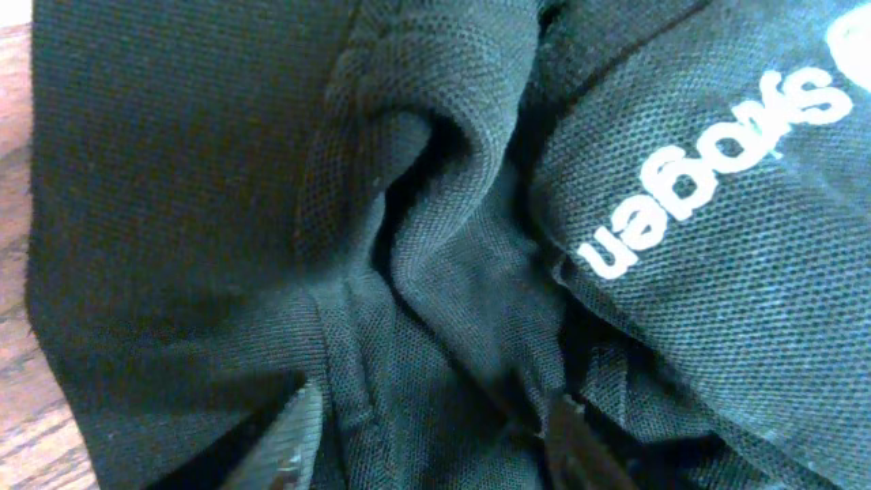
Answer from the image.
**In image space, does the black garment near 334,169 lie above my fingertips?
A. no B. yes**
B

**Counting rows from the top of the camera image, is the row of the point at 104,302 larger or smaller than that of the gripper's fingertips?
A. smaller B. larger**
A

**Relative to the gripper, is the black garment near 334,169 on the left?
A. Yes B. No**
A

